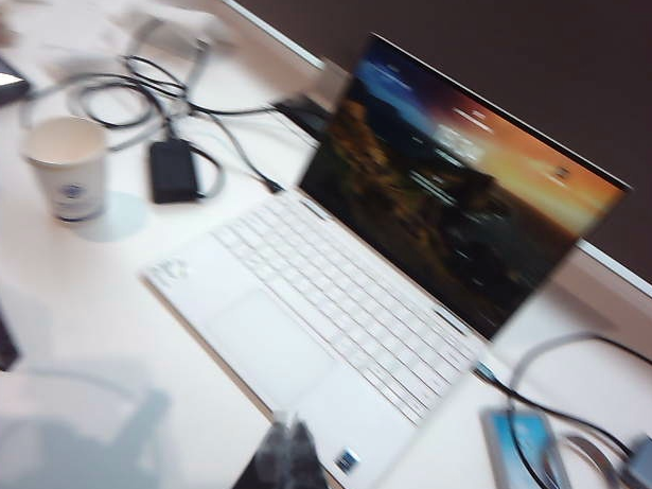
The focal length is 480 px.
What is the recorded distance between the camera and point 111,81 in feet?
2.225

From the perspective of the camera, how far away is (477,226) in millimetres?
479

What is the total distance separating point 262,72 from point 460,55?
31.9 centimetres

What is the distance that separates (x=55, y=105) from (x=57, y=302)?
1.023ft

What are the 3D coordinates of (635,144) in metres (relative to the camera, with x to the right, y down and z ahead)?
(0.330, -0.106, 0.512)

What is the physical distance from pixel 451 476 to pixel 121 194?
440mm

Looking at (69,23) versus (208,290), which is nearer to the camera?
(208,290)

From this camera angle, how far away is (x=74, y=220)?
1.623 feet

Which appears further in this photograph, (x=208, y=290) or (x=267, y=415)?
(x=208, y=290)

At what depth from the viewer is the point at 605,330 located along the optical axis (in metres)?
0.541

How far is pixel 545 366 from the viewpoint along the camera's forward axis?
496mm

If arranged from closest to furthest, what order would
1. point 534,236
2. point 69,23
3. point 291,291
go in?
1. point 534,236
2. point 291,291
3. point 69,23

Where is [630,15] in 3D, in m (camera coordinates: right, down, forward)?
(0.295, -0.222, 0.463)

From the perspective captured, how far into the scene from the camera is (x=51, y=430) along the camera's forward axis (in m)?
0.375

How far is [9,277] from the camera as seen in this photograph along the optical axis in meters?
0.453

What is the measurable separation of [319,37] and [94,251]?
0.487 metres

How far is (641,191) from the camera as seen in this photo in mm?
530

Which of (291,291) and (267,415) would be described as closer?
(267,415)

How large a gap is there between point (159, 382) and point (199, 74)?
494 millimetres

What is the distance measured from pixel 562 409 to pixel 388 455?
0.188m

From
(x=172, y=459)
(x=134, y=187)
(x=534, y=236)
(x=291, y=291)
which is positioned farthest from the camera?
(x=134, y=187)

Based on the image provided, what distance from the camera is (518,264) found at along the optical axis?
46.3 centimetres

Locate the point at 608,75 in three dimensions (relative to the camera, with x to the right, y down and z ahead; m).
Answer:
(0.295, -0.176, 0.501)
